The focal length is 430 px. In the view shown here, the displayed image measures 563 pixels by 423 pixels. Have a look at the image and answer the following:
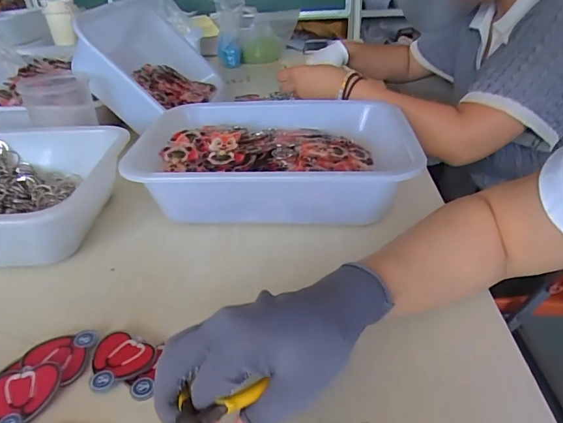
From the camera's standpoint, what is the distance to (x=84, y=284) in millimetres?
415

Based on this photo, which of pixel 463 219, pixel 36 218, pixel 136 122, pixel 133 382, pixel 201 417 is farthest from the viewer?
pixel 136 122

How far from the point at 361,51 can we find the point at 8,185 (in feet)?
2.362

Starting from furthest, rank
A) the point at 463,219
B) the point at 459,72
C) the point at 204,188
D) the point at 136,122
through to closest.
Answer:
the point at 459,72
the point at 136,122
the point at 204,188
the point at 463,219

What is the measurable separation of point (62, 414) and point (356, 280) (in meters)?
0.224

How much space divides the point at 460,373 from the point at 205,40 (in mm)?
1165

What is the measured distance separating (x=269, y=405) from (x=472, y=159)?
509 mm

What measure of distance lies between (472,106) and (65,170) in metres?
0.589

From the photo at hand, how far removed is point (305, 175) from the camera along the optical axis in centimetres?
42.4

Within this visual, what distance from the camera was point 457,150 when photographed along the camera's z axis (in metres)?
0.615

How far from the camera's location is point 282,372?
9.37 inches

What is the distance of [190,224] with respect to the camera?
0.498m

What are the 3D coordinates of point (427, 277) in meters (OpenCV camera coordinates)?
(0.107, 0.048, 0.317)

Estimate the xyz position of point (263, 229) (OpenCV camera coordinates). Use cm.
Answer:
(-2.1, 2.1, 48.8)

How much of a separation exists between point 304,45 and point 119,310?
1187 mm

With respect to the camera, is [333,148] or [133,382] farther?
[333,148]

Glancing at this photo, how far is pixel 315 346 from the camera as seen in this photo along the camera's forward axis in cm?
24.5

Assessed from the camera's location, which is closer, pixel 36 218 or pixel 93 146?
pixel 36 218

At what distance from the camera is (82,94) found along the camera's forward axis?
0.649 meters

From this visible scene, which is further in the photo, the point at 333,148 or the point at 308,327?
the point at 333,148

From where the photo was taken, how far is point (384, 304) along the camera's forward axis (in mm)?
281

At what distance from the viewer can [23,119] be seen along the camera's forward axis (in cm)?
69.9

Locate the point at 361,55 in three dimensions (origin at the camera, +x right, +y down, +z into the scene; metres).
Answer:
(0.172, -0.334, 0.923)
